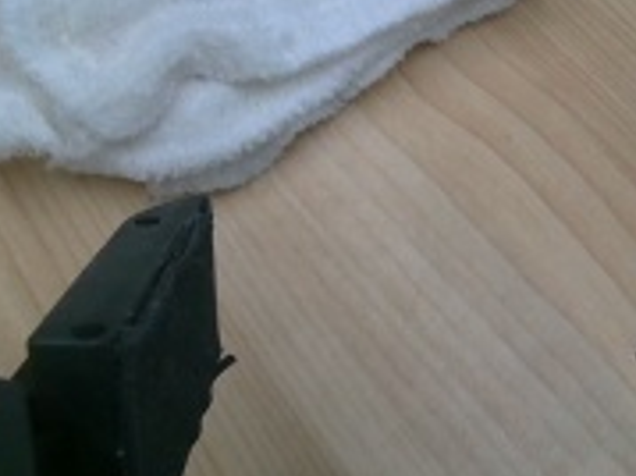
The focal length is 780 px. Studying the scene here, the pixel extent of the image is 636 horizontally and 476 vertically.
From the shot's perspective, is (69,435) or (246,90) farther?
(246,90)

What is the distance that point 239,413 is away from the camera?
15.1cm

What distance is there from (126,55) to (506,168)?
0.300ft

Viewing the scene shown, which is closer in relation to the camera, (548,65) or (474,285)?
(474,285)

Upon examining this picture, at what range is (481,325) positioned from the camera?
16.7 cm

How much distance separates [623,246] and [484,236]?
0.036 metres

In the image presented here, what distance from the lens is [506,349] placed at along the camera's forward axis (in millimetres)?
166

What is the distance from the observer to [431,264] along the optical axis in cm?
17.1

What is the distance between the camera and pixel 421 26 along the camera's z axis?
0.182 meters

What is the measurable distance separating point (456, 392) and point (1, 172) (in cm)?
10.4

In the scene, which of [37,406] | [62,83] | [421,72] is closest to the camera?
[37,406]

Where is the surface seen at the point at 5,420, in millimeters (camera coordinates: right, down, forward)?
(-25, 15, 66)

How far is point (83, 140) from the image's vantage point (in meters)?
0.154

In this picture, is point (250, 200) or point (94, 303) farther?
point (250, 200)

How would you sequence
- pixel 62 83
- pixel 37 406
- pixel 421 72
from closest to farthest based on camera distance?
1. pixel 37 406
2. pixel 62 83
3. pixel 421 72

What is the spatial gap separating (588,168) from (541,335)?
4.8cm

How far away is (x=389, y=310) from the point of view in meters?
0.165

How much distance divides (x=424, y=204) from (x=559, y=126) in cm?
4.6

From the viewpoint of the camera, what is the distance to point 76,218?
6.34 inches

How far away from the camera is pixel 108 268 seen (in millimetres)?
82

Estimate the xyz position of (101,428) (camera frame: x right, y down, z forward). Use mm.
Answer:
(-19, 16, 69)

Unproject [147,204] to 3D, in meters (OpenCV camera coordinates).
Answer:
(-0.036, -0.007, 0.165)

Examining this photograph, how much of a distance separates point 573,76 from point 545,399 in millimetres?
89
